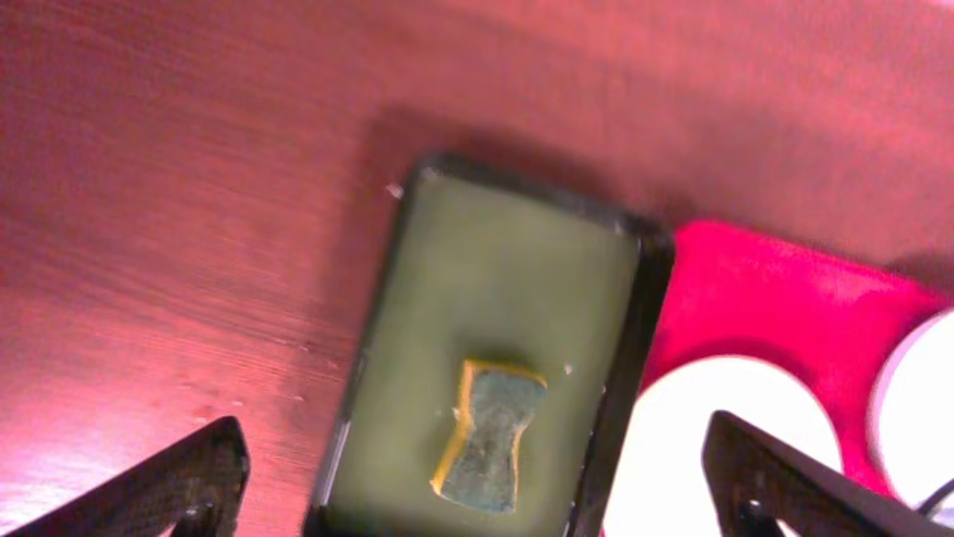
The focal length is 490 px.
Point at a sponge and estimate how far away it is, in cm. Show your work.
Location: (501, 388)
Endpoints: (470, 506), (507, 364)
Apparent span = √((507 − 470)² + (506 − 364)²) = 147 px
Physical span ≈ 9.6 cm
Depth = focal length × physical span / apparent span = 490 × 9.6 / 147 = 32.0 cm
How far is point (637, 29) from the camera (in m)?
0.37
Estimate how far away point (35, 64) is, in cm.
31.1
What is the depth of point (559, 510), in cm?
34.9
